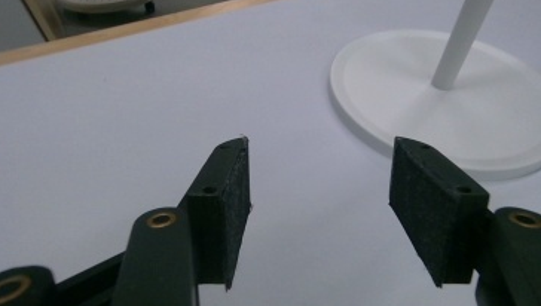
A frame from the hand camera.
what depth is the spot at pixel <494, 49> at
roughly 329 mm

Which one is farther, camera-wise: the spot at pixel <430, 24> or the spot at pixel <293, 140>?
the spot at pixel <430, 24>

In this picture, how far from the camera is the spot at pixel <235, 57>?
roughly 338 mm

